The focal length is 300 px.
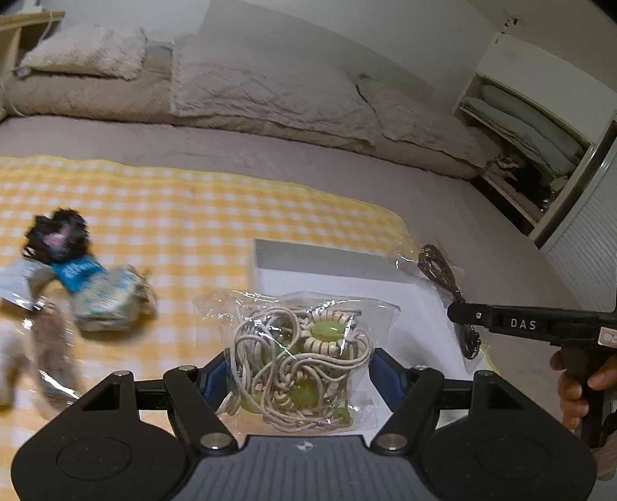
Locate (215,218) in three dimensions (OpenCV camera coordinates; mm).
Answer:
(-148, -52, 458)

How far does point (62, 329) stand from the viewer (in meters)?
0.222

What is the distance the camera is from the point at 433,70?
125.6 centimetres

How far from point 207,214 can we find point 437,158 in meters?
1.068

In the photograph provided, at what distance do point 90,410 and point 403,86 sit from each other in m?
1.600

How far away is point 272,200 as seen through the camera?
0.556 meters

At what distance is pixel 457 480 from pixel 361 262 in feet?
1.376

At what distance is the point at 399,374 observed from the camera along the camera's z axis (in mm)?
105

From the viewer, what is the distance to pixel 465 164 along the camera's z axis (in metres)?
1.262

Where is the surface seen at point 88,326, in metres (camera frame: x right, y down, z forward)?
(-0.215, 0.067, 0.225)

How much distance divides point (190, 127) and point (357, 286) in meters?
0.615

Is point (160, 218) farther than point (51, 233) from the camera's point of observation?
Yes

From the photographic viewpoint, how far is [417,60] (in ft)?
3.911

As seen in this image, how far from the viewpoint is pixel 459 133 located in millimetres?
1237

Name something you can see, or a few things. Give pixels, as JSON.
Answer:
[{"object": "beige cord packet", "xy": [297, 352]}]

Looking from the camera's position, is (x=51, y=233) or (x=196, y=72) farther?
(x=196, y=72)

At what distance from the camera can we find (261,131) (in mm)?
822
